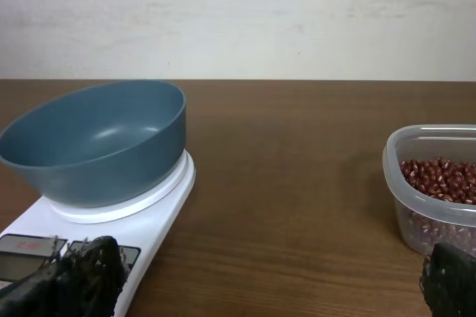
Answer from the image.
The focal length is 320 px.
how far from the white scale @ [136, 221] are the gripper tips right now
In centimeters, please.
about 24.4 centimeters
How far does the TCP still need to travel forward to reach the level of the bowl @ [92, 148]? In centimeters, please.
about 25.5 centimeters
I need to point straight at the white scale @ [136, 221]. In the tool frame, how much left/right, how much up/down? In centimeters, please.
left by 13.2 centimeters / down by 12.2 centimeters
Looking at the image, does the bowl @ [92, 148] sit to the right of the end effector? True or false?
false
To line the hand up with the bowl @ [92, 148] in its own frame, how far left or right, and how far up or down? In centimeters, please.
left by 21.3 centimeters / down by 9.1 centimeters
